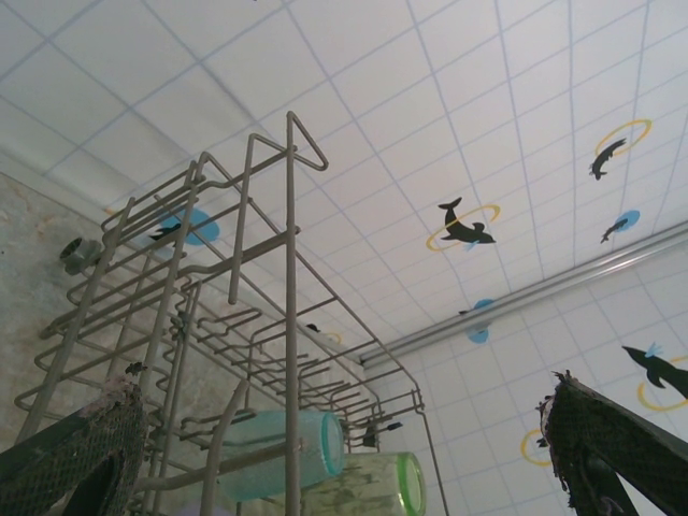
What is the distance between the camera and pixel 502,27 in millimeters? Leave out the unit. 409
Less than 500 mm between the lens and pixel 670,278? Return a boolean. false
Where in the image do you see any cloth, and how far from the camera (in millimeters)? not in this picture
